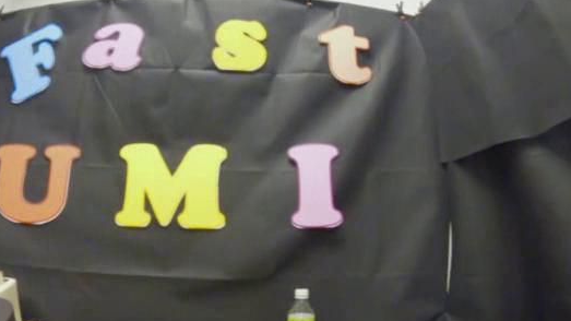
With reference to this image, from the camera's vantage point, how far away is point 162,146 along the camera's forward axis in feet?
3.506

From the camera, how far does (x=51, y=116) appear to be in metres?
0.983

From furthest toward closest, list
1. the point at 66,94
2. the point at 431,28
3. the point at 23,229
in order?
the point at 431,28 → the point at 66,94 → the point at 23,229

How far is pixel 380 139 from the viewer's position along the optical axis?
3.752ft

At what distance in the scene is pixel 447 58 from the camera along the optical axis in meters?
1.088

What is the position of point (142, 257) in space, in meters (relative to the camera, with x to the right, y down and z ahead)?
(-0.427, 0.324, 0.952)

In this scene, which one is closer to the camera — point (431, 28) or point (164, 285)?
point (164, 285)

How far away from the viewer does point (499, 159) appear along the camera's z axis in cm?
86.0

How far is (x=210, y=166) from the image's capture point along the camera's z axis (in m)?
1.080

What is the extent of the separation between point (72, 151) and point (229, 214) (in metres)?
0.565

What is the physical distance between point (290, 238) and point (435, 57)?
0.893 meters

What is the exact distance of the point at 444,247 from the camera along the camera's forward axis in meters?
1.023

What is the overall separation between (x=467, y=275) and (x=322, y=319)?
480 mm

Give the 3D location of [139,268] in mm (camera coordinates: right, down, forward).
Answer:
(-435, 360, 938)

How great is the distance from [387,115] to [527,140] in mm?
512

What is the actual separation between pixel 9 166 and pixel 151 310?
71.6 cm

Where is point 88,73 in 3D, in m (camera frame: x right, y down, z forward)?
(-0.664, -0.367, 1.051)

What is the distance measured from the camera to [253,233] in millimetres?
1030

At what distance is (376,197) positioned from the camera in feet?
3.559

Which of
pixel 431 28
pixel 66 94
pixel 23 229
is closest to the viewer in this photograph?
pixel 23 229

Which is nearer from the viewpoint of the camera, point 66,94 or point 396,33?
point 66,94

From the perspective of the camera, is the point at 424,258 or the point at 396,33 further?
the point at 396,33

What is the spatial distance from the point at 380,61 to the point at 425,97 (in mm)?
217
